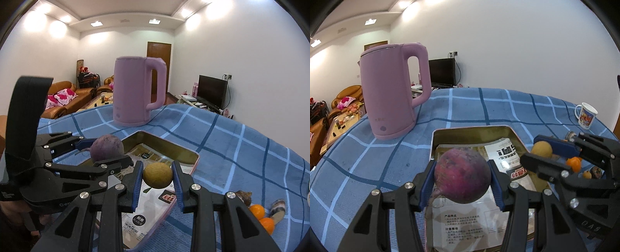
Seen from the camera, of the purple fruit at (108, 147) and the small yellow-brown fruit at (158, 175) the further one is the purple fruit.
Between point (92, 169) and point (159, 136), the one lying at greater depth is point (159, 136).
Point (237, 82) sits 50.8 in from the camera.
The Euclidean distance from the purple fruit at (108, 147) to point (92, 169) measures 1.6 in.
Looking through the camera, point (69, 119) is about 13.9 in away.
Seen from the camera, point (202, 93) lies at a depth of 78.8 in.
